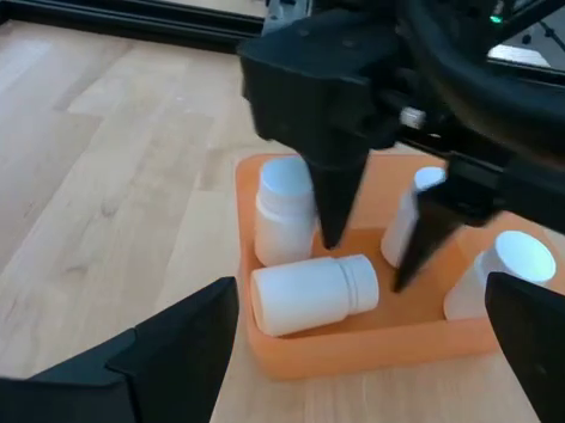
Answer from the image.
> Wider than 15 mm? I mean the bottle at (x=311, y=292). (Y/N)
Y
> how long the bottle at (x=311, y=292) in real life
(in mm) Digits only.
73
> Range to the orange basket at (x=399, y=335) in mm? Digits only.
208
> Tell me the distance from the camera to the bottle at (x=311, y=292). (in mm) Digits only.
217
